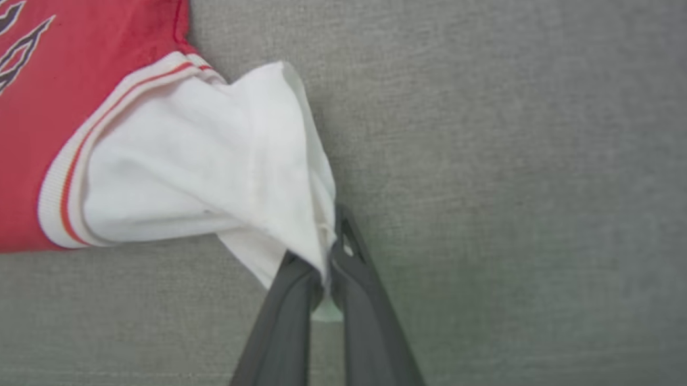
the surface at (150, 346) depth (centimetres):
13.3
less depth (the surface at (545, 312) vs the surface at (80, 271)):
surface at (545, 312)
the surface at (551, 352) camera range (centimetres):
11.4
the surface at (661, 107) z distance from camera (centimetres):
11.7
the surface at (93, 382) depth value (centimetres):
13.4
camera depth of the surface at (218, 252) (centimetres):
12.9
